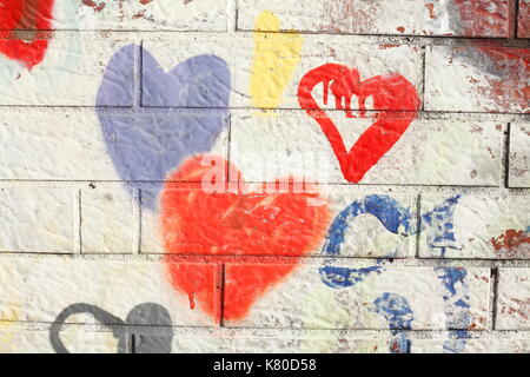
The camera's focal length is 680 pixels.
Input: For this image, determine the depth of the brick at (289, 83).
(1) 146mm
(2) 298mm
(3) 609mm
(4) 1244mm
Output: 3
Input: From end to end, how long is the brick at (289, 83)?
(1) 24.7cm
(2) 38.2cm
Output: 1
